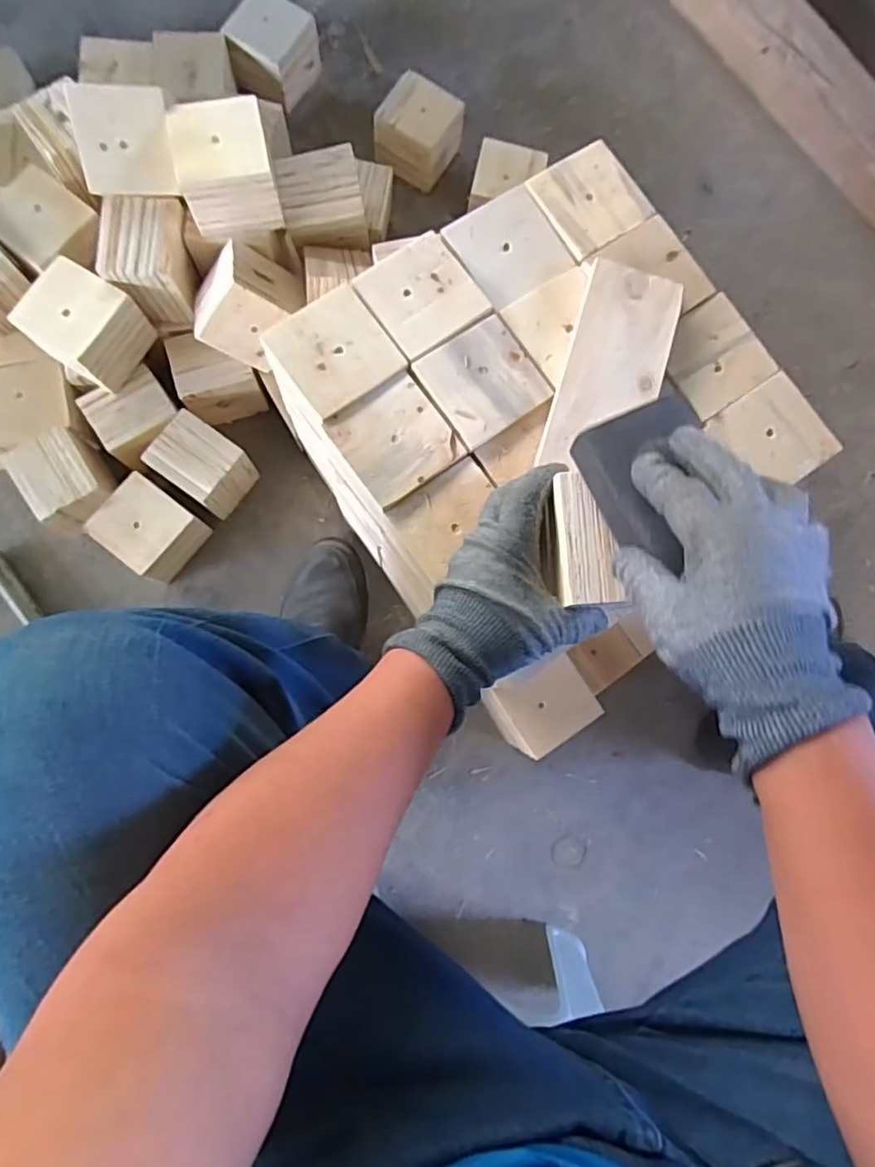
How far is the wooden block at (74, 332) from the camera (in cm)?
69.3
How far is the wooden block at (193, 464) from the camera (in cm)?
77.0
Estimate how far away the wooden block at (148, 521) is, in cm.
76.2
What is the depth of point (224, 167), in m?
0.62
